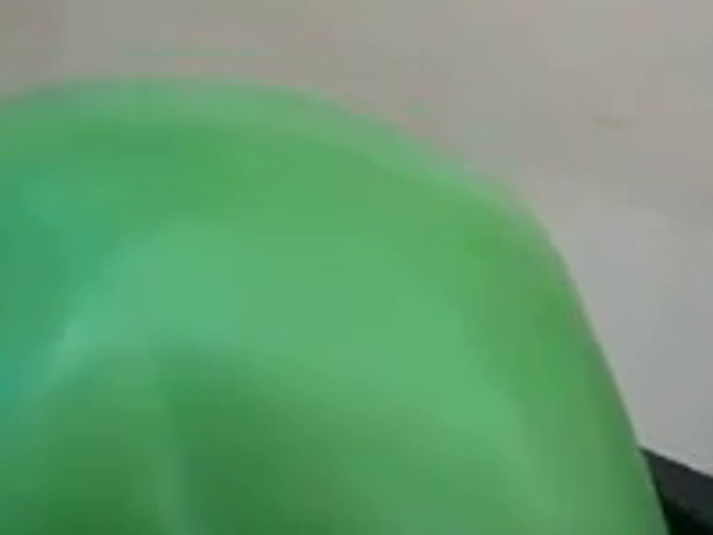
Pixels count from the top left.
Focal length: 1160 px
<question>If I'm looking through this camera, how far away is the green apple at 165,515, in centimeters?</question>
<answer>Approximately 6.6 centimeters.</answer>
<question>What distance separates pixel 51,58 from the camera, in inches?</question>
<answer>5.2 inches, roughly.</answer>
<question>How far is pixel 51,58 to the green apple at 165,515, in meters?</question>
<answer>Straight line: 0.080 meters.</answer>
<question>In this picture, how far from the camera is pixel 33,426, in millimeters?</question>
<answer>Looks like 64 millimeters.</answer>
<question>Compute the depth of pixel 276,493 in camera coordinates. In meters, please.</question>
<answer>Roughly 0.068 meters from the viewpoint.</answer>
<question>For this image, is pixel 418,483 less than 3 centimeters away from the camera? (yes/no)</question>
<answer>no</answer>
